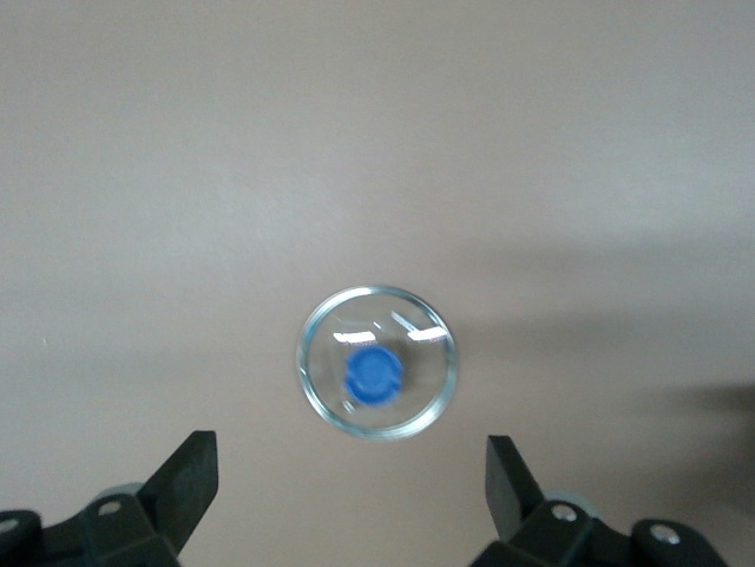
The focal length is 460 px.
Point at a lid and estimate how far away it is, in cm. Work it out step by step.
Location: (375, 376)
Opposite edges: (373, 345), (373, 405)
Span in pixels = 405 − 345 = 60 px
Physical span ≈ 6.0 cm
Depth = focal length × physical span / span in pixels = 460 × 6.0 / 60 = 46.0 cm
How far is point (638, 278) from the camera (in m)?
0.481
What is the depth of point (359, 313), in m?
0.504
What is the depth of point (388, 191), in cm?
48.8
